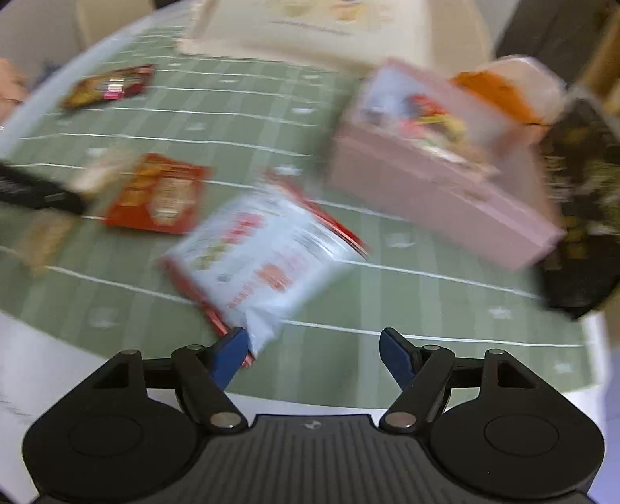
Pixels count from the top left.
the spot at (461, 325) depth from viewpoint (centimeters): 19.7
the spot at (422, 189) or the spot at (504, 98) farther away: spot at (504, 98)
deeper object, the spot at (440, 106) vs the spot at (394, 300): spot at (440, 106)
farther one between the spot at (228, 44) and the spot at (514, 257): spot at (228, 44)
